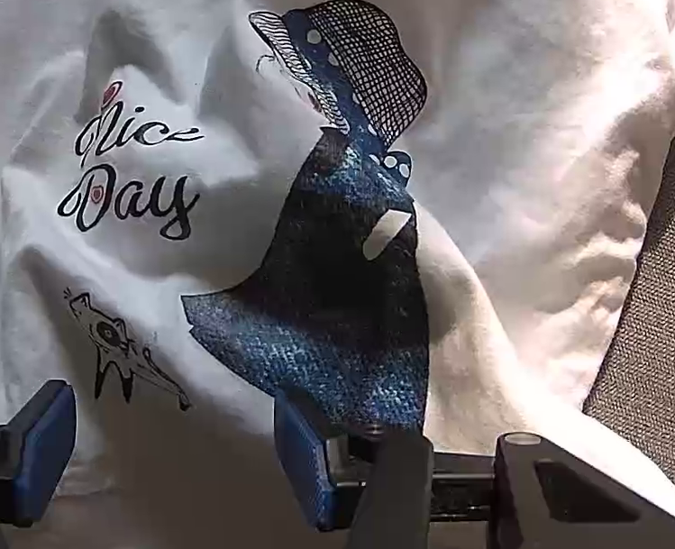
Prompt: Where along the depth axis is the spot at [314, 128], counting from the camera? (Unit: cm) Digits only.
Response: 17.4

Prompt: Is the spot at [305, 215] farther from the camera than the spot at [532, 62], or is it the other way around?
Response: spot at [532, 62]

Prompt: How far away from the viewer does the spot at [609, 172] sit? (Unit: cm) Digits only.
Response: 21.0

Prompt: Find the depth of the spot at [576, 297]. (Unit: cm) Digits only.
Response: 21.1

Prompt: The spot at [600, 25] — depth? (Unit: cm) Digits only.
Response: 21.2

